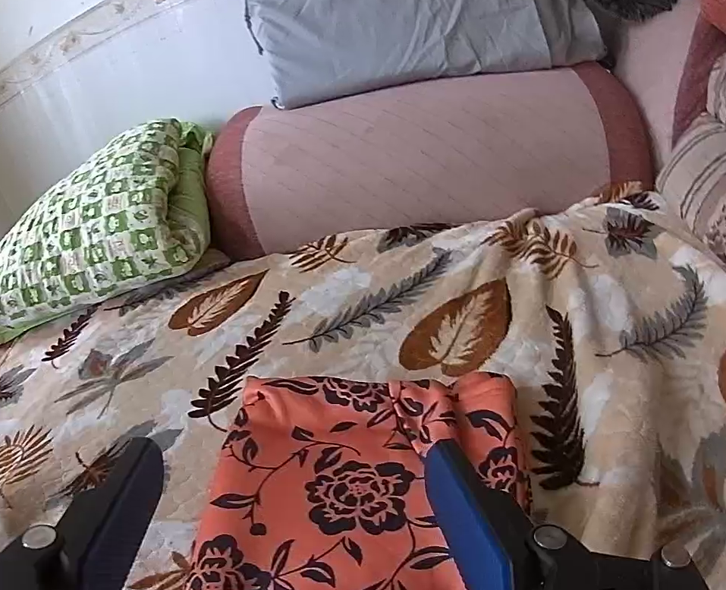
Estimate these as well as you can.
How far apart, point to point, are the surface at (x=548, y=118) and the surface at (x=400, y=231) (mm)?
321 millimeters
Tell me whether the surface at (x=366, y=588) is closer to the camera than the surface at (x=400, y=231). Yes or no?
yes
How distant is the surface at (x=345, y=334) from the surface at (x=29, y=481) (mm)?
421 millimeters
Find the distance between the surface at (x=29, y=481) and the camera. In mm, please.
400 millimeters
